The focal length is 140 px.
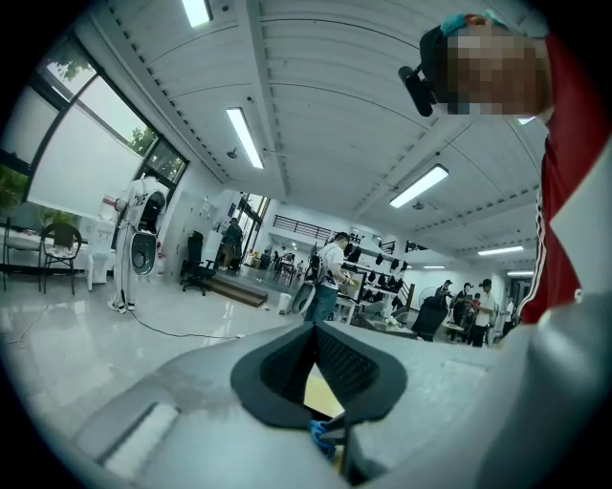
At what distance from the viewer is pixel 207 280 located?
2.850 meters

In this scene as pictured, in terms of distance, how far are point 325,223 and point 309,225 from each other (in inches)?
21.74

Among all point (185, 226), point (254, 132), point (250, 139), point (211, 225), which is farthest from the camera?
point (211, 225)

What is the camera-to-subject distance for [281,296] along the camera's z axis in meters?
2.817

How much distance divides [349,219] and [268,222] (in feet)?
9.006

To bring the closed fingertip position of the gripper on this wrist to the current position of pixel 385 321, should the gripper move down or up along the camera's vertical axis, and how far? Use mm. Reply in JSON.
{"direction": "down", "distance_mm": 981}

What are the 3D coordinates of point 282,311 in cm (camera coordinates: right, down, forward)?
(-52.6, 135.9, 279.0)

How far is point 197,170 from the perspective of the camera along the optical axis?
8.602 ft

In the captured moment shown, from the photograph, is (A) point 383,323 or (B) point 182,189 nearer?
(A) point 383,323

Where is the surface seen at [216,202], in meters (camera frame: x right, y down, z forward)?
(-2.618, -1.234, 3.637)

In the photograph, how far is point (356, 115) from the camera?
1248 mm

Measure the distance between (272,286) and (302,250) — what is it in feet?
5.143

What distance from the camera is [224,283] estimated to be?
115.91 inches

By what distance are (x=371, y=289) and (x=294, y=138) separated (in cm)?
318.7

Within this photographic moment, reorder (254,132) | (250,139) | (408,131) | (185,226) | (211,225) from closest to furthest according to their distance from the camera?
(408,131) < (250,139) < (254,132) < (185,226) < (211,225)

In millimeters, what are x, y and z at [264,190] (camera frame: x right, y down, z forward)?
(-1144, -1453, 3548)

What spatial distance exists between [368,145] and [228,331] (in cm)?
306.9

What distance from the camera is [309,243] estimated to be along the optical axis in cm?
458.0

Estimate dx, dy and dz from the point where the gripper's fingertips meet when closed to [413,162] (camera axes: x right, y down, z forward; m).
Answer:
(1.316, -1.103, 1.319)

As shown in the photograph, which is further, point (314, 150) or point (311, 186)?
point (311, 186)

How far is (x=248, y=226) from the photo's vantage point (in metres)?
4.632

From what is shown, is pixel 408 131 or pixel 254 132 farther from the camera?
pixel 254 132

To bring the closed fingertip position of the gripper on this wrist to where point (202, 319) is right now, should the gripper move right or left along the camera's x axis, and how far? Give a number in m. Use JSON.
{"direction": "left", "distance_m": 1.429}

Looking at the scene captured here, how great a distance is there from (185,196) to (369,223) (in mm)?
4245

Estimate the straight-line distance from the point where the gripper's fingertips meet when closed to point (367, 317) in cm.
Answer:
200.2

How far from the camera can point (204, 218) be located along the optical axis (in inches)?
108.12

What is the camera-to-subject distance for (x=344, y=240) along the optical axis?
201.7cm
